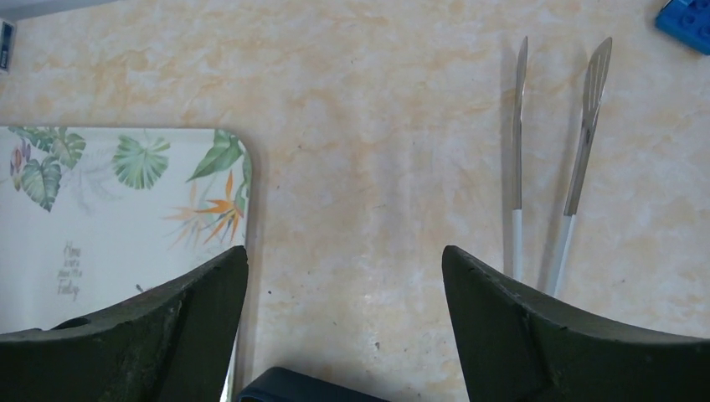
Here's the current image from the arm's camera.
If we drive the gripper forward 10 cm, do the fingertips go past the point where they'd be even with the blue lid at pixel <676, 24>?
A. Yes
B. No
-> B
The leaf-printed tray at pixel <124, 198> doesn't move. Which way, right or left, does the blue lid at pixel <676, 24> need to travel in the image to reach it?
A. right
B. left
-> B
Moving the leaf-printed tray at pixel <124, 198> toward the blue lid at pixel <676, 24>: up or down, as seen in the picture?
A. up
B. down
-> A
